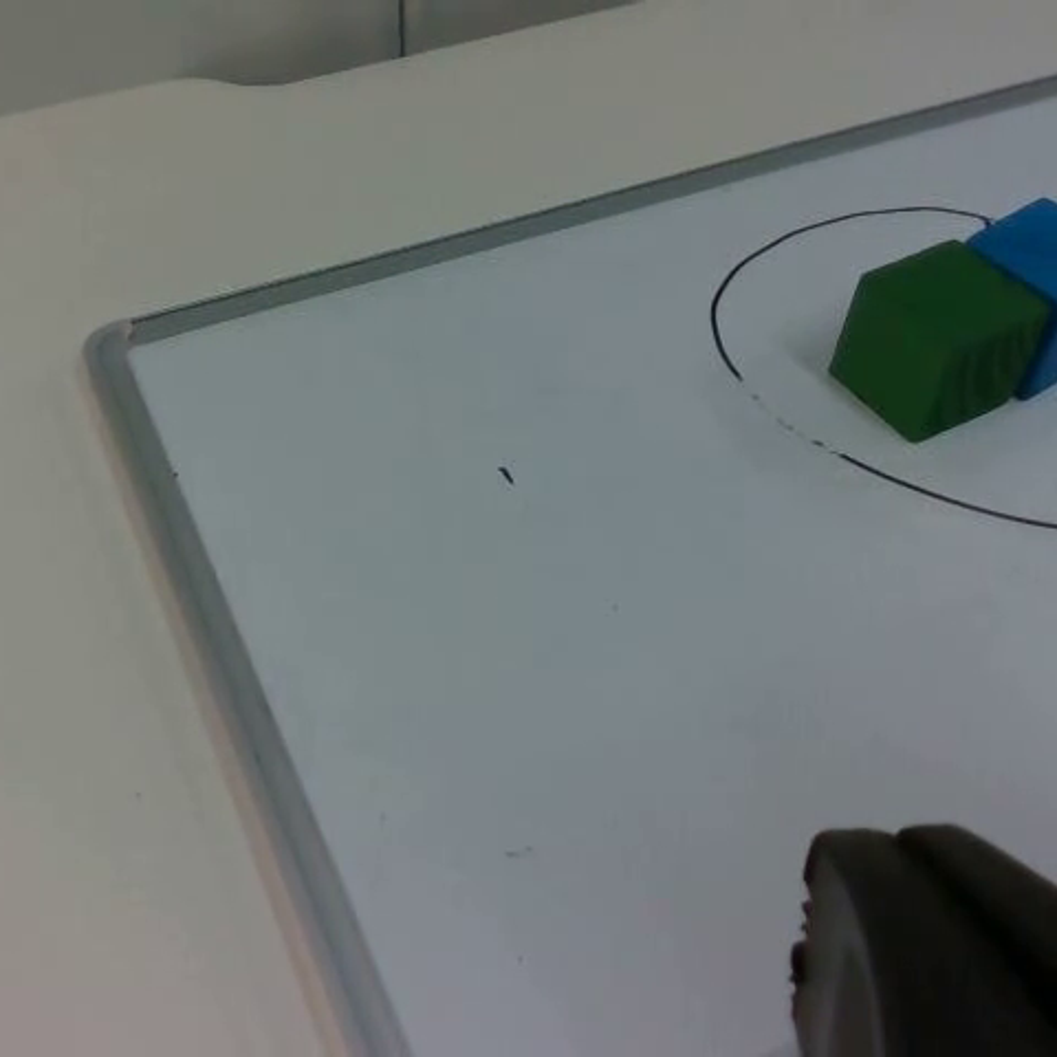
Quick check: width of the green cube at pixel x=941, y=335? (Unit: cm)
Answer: 7.4
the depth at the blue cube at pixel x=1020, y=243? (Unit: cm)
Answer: 53.4
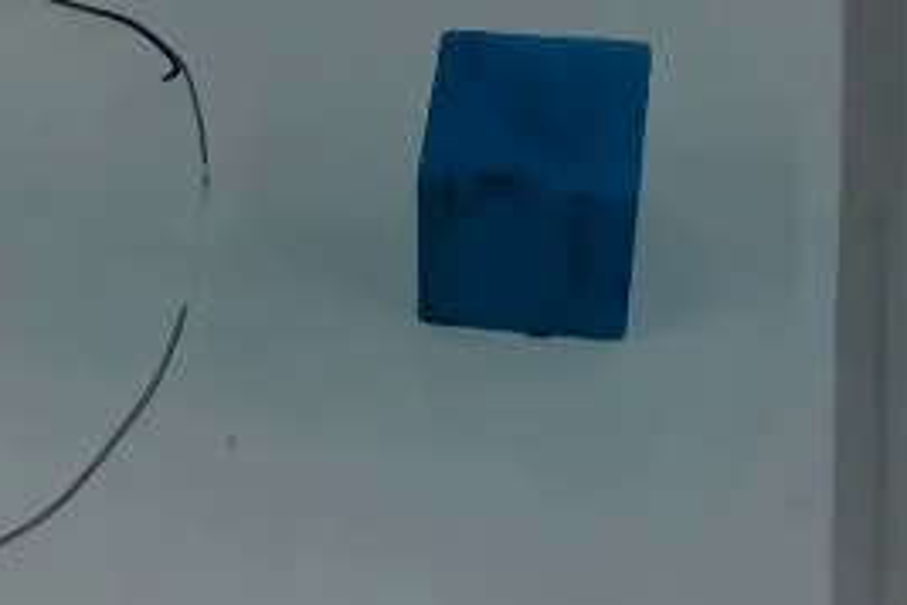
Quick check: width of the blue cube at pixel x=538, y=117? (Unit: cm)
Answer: 4.6
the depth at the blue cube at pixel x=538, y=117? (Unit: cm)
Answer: 45.4
